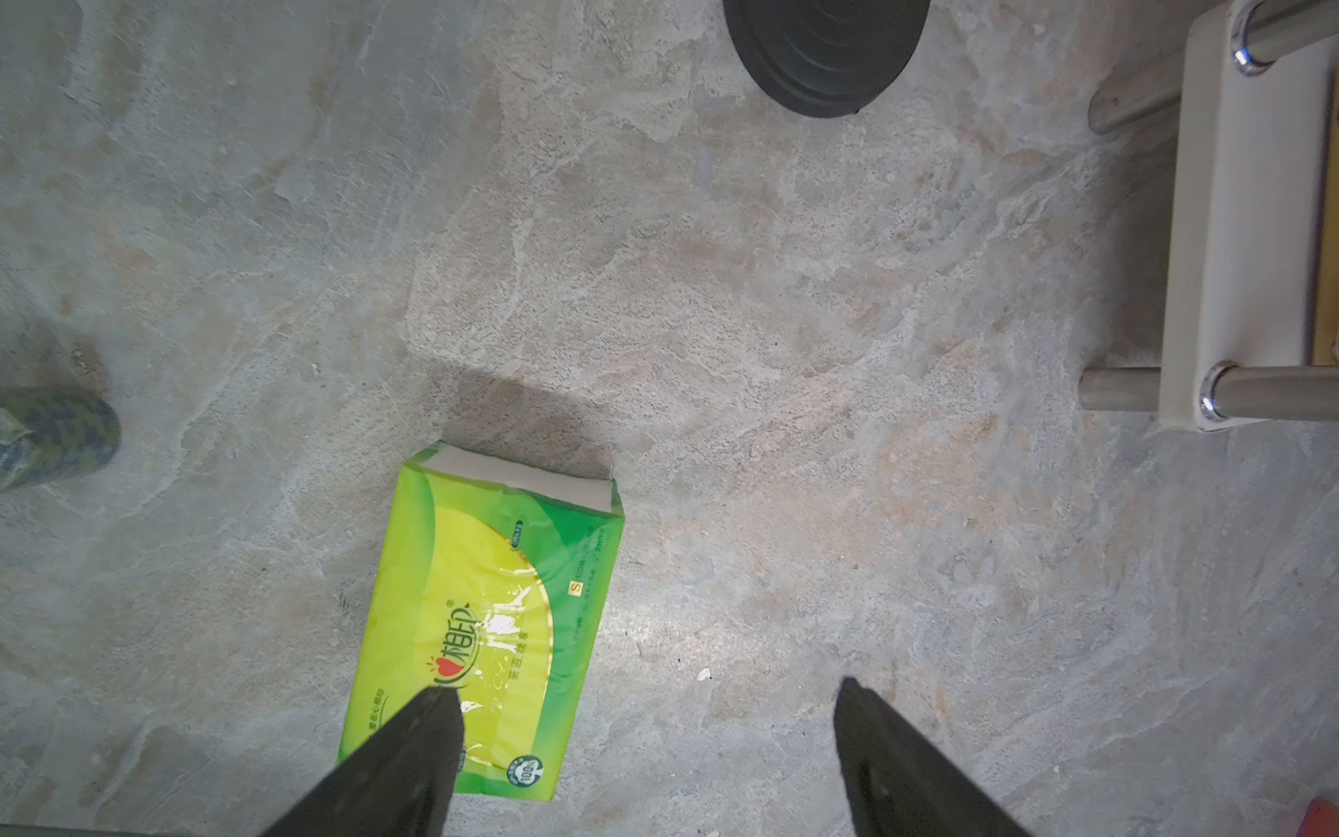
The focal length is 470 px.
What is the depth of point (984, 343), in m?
0.29
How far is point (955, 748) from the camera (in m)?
0.33
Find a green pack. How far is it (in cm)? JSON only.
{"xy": [504, 536], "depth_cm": 19.0}
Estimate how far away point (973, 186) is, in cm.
27.7
